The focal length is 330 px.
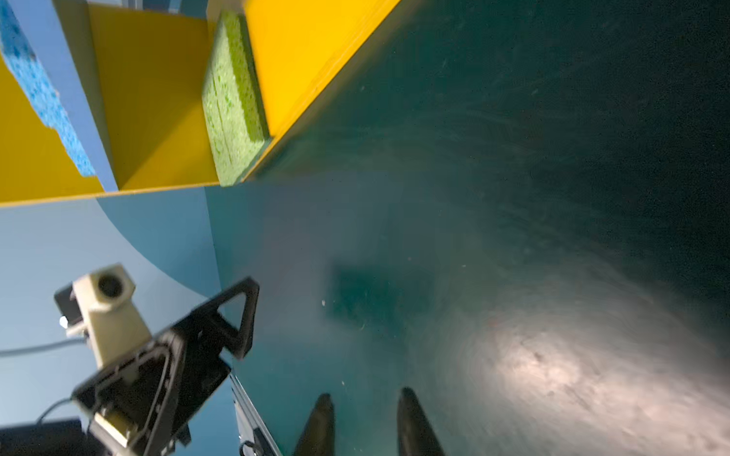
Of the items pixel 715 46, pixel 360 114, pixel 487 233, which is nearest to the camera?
pixel 715 46

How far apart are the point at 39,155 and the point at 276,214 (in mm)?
228

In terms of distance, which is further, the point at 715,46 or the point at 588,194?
the point at 588,194

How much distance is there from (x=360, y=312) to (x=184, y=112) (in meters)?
0.32

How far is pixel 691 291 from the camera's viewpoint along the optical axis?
3.53 inches

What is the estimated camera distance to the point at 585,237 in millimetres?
108

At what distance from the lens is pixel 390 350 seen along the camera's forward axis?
21.0 centimetres

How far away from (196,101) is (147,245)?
16.22 inches

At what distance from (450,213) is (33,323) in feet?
2.59

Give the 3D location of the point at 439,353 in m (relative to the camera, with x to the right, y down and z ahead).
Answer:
(0.039, 0.061, 0.174)

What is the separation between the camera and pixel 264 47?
0.27 metres

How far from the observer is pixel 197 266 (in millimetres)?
723

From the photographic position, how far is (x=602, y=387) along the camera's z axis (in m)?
0.11

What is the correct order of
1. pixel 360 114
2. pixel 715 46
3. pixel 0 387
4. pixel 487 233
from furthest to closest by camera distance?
pixel 0 387
pixel 360 114
pixel 487 233
pixel 715 46

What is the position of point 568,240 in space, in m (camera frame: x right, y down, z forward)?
(0.069, 0.004, 0.113)

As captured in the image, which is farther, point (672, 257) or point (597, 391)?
point (597, 391)

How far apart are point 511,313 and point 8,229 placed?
2.617 ft

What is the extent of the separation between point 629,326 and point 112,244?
2.593 feet

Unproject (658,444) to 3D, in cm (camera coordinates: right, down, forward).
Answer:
(8.9, 6.1, 10.2)

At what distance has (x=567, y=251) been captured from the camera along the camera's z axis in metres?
0.11

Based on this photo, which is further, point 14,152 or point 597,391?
point 14,152

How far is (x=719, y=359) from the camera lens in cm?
8.8

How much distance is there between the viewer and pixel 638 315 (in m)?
0.10
